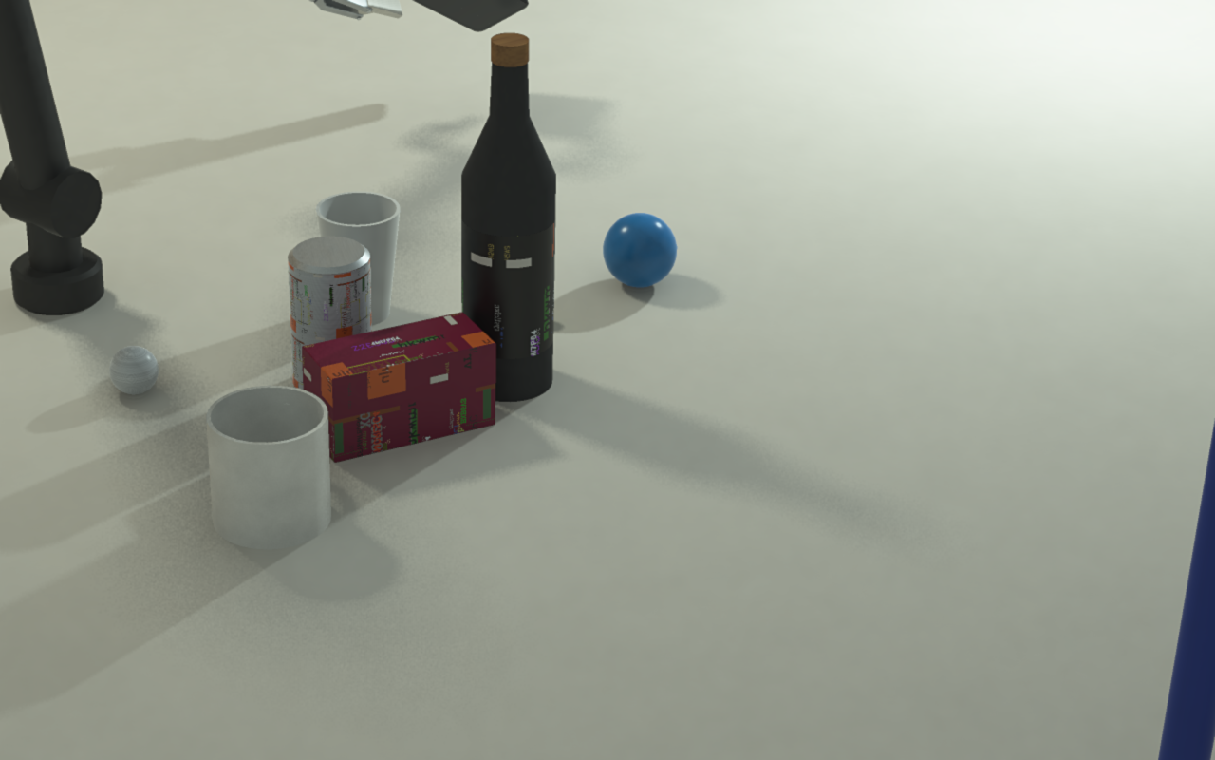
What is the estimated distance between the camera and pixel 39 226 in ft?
6.880

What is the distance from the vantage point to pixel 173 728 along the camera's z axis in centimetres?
161.0

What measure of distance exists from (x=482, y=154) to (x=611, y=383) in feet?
0.780

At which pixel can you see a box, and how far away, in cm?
[402,384], 191.3 cm

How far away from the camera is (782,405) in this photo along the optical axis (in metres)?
2.017

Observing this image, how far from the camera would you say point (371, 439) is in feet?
6.306

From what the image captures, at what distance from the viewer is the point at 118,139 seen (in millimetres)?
2467

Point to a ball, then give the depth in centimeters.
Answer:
(640,250), 216.0 centimeters

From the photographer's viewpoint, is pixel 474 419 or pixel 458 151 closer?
pixel 474 419

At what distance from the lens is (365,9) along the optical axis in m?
2.447

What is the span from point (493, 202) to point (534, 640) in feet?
1.278

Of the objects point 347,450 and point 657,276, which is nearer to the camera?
point 347,450

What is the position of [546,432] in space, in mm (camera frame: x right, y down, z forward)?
(-49, 42, 1967)

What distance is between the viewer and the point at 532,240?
1946mm

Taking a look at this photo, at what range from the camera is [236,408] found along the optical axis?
6.015 ft

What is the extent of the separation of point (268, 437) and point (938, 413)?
0.552 meters

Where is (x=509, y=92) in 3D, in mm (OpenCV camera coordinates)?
(-77, -224, 1904)

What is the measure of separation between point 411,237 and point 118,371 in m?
0.390

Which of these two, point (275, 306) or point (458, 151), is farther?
point (458, 151)
